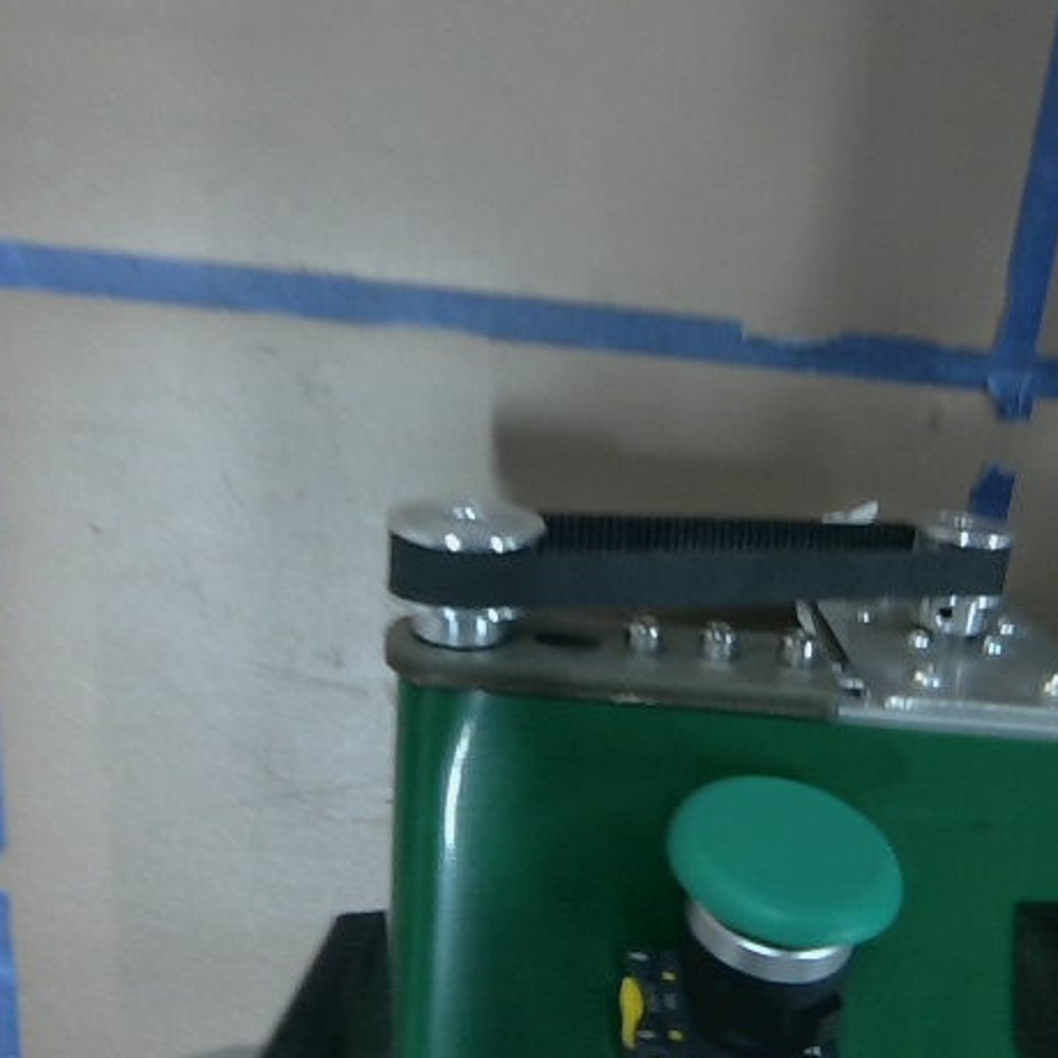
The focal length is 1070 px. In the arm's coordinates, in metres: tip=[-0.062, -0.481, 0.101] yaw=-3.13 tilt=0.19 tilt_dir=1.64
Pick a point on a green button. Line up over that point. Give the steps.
Green button: at (782, 867)
Where the gripper would land: (680, 848)
Offset right in the image ≈ 0.017 m
Offset up in the image ≈ -0.001 m
Image right, in the arm's axes = (cos(yaw), sin(yaw)) = (cos(-3.13), sin(-3.13)) = (-1.000, -0.012)
Image up, in the arm's axes = (-sin(yaw), cos(yaw)) = (0.012, -1.000)
Move = offset right * image right + offset up * image up = 0.017 * (-1.000, -0.012) + (-0.001) * (0.012, -1.000) = (-0.017, 0.001) m
Target = tip + move = (-0.062, -0.481) + (-0.017, 0.001) = (-0.079, -0.480) m
Length of the move = sqrt((-0.017)^2 + 0.001^2) = 0.017 m
Already lined up (within 0.02 m)? 0.017 < 0.02, so yes
